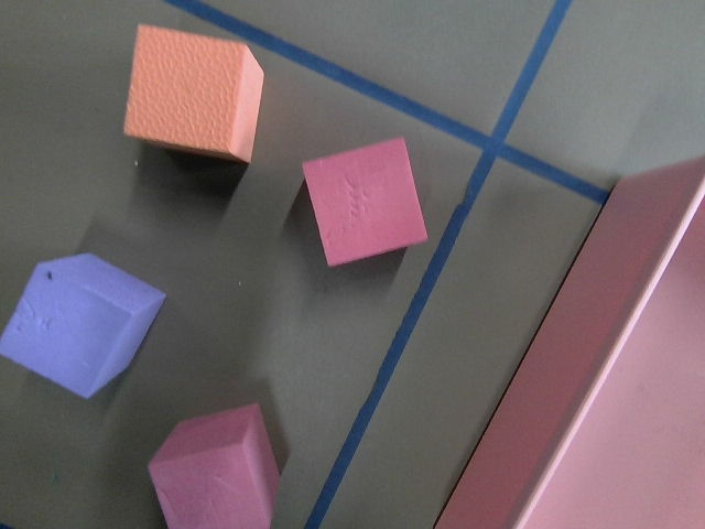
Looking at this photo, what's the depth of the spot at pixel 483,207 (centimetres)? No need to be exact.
35cm

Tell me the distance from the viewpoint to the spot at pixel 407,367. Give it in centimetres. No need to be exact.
36cm

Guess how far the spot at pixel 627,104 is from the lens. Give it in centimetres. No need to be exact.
34cm

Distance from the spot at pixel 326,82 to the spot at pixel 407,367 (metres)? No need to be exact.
0.20m

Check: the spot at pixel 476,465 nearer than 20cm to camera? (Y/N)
N

